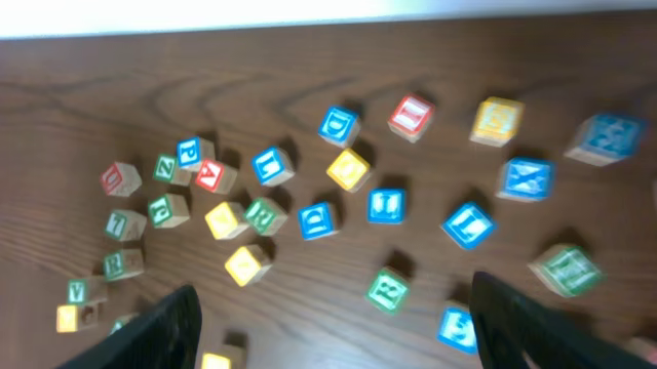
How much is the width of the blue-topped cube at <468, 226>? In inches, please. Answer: 1.4
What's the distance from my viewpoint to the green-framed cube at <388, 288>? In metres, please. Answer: 0.298
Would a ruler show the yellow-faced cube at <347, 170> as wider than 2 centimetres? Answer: yes
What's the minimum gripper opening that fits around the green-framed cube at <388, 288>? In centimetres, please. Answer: 3.0
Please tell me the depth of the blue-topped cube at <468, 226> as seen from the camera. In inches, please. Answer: 11.2
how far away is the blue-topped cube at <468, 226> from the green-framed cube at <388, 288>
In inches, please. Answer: 3.5
